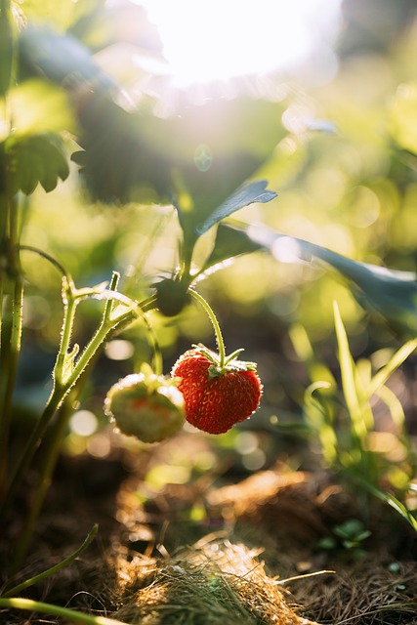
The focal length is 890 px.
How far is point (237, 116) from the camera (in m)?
0.272
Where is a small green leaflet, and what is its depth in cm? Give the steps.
Pixel: (237, 203)
Endpoints: (195, 229), (267, 184)
Size in the image = √((267 - 195)² + (229 - 184)²) = 85 px
Actual size ≈ 2.6 cm
Distance from the camera = focal length × actual size / size in the image = 890 × 2.6 / 85 = 27.2 cm
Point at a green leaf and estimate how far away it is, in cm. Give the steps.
Pixel: (349, 377)
Endpoints: (334, 302), (361, 439)
Size in the image = √((361 - 334)² + (439 - 302)²) = 140 px
Actual size ≈ 5.6 cm
Distance from the camera = focal length × actual size / size in the image = 890 × 5.6 / 140 = 35.6 cm
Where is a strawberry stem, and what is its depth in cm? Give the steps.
Pixel: (214, 326)
Endpoints: (192, 289), (224, 367)
Size in the image = √((224 - 192)² + (367 - 289)²) = 84 px
Actual size ≈ 2.7 cm
Distance from the camera = focal length × actual size / size in the image = 890 × 2.7 / 84 = 28.6 cm
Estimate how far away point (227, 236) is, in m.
0.279
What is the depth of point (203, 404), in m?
0.291
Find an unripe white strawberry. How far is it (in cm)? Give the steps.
Pixel: (145, 406)
Endpoints: (107, 393), (184, 420)
Size in the image = √((184 - 107)² + (420 - 393)²) = 82 px
Actual size ≈ 2.6 cm
Distance from the camera = focal length × actual size / size in the image = 890 × 2.6 / 82 = 28.2 cm
